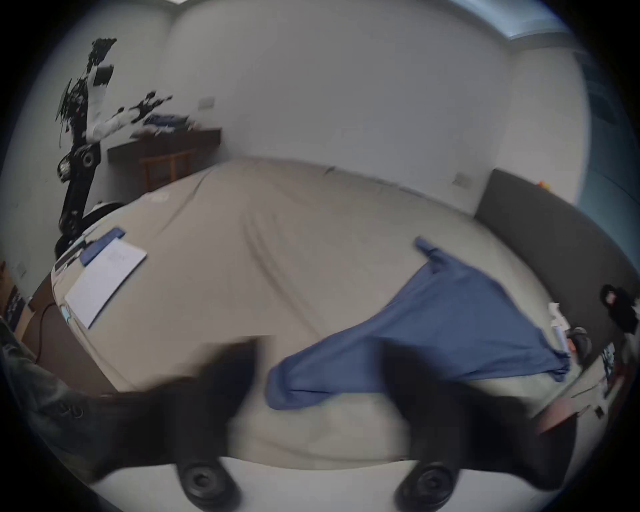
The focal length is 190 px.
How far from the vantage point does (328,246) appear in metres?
0.423

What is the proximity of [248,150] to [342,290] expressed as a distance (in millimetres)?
1448

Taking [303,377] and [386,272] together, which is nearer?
[303,377]

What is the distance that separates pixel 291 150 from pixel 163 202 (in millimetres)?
1063

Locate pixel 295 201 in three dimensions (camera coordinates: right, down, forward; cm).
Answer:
(-8.1, -18.3, 60.2)

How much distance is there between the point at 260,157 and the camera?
1.198m

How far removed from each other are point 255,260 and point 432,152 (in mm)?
1471

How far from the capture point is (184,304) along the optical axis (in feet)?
0.753

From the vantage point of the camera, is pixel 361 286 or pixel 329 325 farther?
pixel 361 286

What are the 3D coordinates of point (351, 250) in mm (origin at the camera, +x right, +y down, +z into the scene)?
(71, -15, 429)

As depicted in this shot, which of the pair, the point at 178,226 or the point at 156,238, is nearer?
the point at 156,238

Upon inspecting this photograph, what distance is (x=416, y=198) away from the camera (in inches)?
43.03

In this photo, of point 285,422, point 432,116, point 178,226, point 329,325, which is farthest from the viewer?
point 432,116

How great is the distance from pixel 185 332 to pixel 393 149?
1.489 metres

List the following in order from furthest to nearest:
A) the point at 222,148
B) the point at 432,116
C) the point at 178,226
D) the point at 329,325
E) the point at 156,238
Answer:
the point at 222,148, the point at 432,116, the point at 178,226, the point at 156,238, the point at 329,325

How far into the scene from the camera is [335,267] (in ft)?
1.209

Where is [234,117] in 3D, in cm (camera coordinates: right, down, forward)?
(-67.4, -108.9, 112.4)

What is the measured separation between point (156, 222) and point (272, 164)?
0.796 m

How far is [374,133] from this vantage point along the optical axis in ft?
3.685

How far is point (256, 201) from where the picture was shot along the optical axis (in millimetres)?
548

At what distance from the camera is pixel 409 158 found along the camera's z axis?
118.4 centimetres

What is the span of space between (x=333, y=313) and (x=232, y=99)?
1.663 m

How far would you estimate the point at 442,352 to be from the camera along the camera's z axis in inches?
7.16
